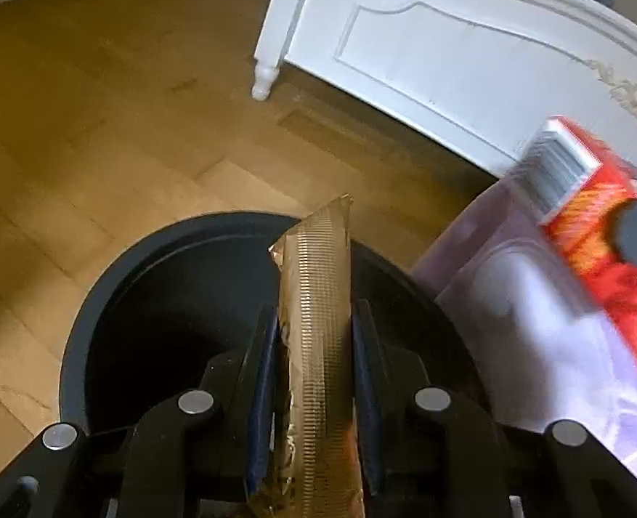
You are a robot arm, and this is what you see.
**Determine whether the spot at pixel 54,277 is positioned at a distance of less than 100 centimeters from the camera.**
Yes.

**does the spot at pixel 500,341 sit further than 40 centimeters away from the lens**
No.

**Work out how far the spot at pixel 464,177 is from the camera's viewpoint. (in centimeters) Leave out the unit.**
135

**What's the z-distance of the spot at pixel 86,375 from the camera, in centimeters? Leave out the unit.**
20

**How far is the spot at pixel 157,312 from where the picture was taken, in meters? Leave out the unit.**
0.30

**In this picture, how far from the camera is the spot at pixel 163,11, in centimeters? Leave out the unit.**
149

